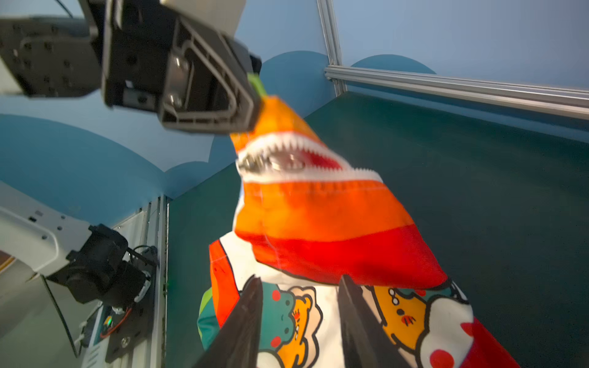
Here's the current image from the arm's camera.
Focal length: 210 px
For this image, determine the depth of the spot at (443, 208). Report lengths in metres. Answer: ~0.338 m
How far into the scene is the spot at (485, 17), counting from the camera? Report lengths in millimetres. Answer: ~370 mm
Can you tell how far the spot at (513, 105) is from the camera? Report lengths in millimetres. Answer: ~355 mm
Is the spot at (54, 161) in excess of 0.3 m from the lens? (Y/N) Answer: Y
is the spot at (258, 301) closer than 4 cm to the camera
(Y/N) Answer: N
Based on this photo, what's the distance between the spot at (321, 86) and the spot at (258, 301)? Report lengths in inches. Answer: ~30.7 in
